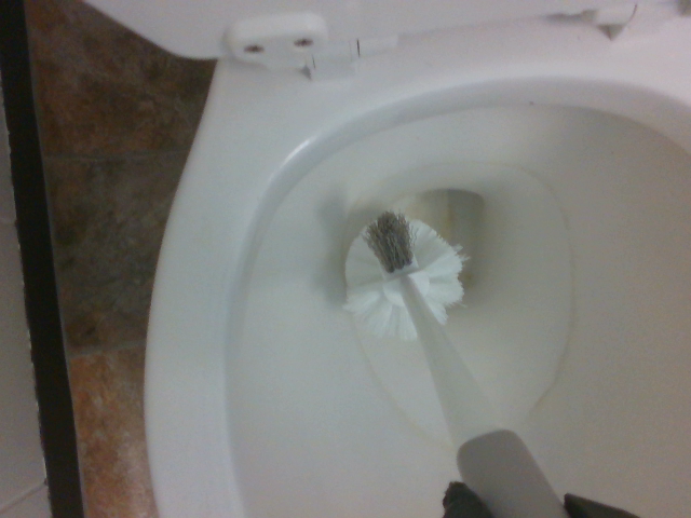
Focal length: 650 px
Depth comparison between the spot at (185, 247) and the spot at (577, 192): which is farther? Answer in JSON. -> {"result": "spot at (577, 192)"}
Depth comparison between the spot at (247, 158) and the spot at (626, 368): which is farther? Answer in JSON. -> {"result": "spot at (626, 368)"}
Depth comparison between the spot at (156, 150) and the spot at (317, 392): which is farther? Answer in JSON. -> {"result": "spot at (156, 150)"}
How far is the spot at (516, 144) from where the picture was taken (inches)? Answer in JSON. -> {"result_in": 17.0}
Kindly provide the distance between the spot at (626, 368) and the spot at (516, 144). I need it in inches. Answer in JSON. -> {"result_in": 6.5}
What's the length of the vector from the spot at (577, 192) to the spot at (317, 392) (inches)? Answer in JSON. -> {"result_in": 8.7}
Between the spot at (247, 158) and the spot at (185, 247), what's the distance (inches)? Answer in JSON. -> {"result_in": 2.0}
